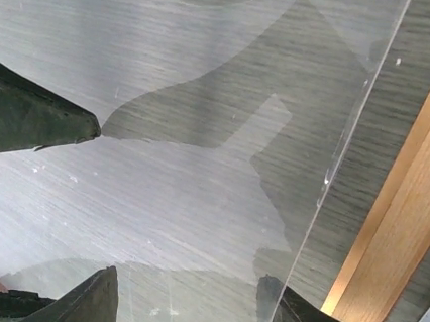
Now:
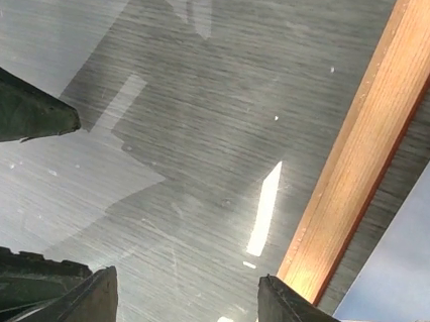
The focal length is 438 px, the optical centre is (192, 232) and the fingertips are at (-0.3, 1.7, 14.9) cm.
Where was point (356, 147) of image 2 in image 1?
[429, 162]
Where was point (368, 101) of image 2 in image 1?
out of view
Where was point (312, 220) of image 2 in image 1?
[370, 246]
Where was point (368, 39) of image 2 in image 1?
out of view
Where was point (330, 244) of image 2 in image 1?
[391, 277]
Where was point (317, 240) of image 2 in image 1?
[376, 270]
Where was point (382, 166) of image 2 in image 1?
out of view
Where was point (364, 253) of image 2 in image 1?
out of view
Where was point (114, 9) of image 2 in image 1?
out of view
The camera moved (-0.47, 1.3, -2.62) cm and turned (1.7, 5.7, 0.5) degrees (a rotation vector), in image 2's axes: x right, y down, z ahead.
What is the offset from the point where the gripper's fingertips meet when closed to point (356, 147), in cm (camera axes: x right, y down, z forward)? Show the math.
In image 1: (429, 162)
Lens distortion: small
Without the rotation = (429, 162) rotated by (-1.7, -5.7, -0.5) degrees = (374, 176)
Shift in y = 176 - 147 = 29 px
Pixels from centre = 176 - 232 = -56 px
Depth = (focal length * move down - pixels from centre * move ahead) / shift = (438 * 1.3 - (-56) * (-2.62)) / 29 = (569.4 - 146.72) / 29 = 422.68 / 29 = 14.6 cm
Right of the camera = (x - centre x) * depth / focal length = (356 - 192) * 14.6 / 438 = 5.5 cm
Down from the camera = (y - centre y) * depth / focal length = (147 - 232) * 14.6 / 438 = -2.8 cm
From the fingertips = (right, down, depth) - fingertips = (5.5, -2.8, 14.6) - (-0.3, 1.7, 14.9) = (5.8, -4.5, -0.3) cm
Between the fingers? no
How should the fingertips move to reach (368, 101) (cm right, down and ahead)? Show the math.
In image 1: out of view, so can't triangulate
Depth by eye ~ 14.2 cm
Right of the camera = (x - centre x) * depth / focal length = (368 - 192) * 14.2 / 438 = 5.7 cm
Down from the camera = (y - centre y) * depth / focal length = (101 - 232) * 14.2 / 438 = -4.2 cm
From the fingertips = (right, down, depth) - fingertips = (5.7, -4.2, 14.2) - (-0.3, 1.7, 14.9) = (6.0, -5.9, -0.7) cm
Between the fingers? no
